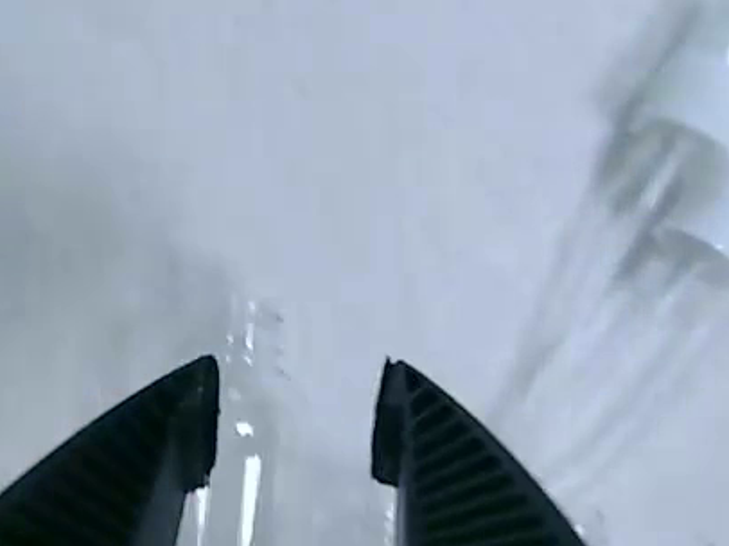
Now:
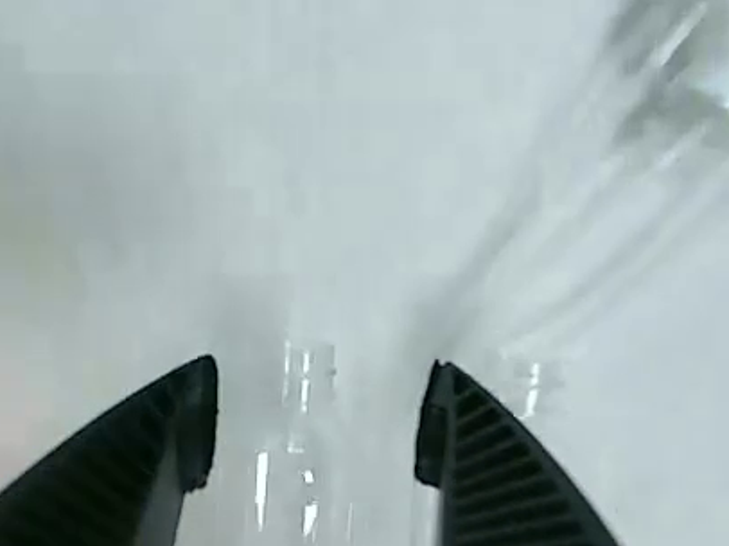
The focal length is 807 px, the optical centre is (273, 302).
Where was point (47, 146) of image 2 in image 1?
[64, 325]
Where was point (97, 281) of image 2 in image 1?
hidden
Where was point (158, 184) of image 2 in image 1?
[172, 354]
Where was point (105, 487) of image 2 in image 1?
on the gripper
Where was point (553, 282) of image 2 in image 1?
[565, 425]
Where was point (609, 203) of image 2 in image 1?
[613, 344]
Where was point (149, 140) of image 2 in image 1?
[161, 313]
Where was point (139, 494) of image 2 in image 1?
on the gripper
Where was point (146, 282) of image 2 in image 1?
hidden
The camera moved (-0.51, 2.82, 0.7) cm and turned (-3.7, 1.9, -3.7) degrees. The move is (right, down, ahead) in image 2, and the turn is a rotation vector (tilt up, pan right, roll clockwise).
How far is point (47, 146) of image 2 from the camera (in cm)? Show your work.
In image 1: (64, 325)
Lens distortion: small
Without the rotation = (64, 325) rotated by (3.7, -1.9, 3.7) degrees = (36, 258)
Disparity in y = 258 - 146 = 112 px
Pixels from centre = 258 - 302 = -44 px
Depth = (focal length · move down - pixels from centre · move ahead) / disparity = (807 · 2.82 - (-44) · 0.7) / 112 = (2275.74 - (-30.8)) / 112 = 2306.54 / 112 = 20.6 cm
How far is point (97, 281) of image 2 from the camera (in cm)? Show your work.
In image 1: hidden, so can't triangulate
Depth ≈ 20.8 cm
